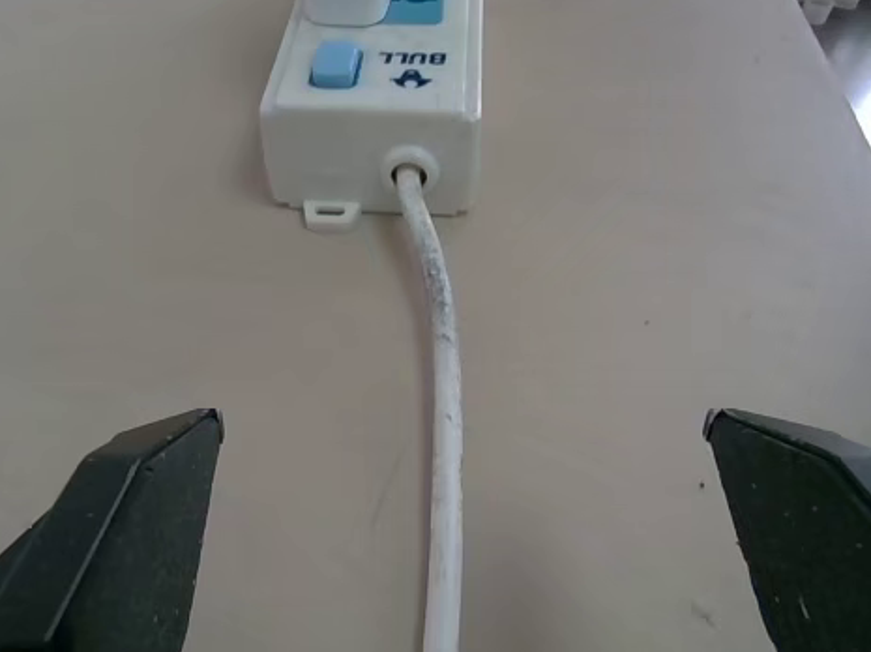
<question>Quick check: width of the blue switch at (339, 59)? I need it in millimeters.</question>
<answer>12 millimetres</answer>
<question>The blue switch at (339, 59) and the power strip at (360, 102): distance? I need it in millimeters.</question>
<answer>16 millimetres</answer>
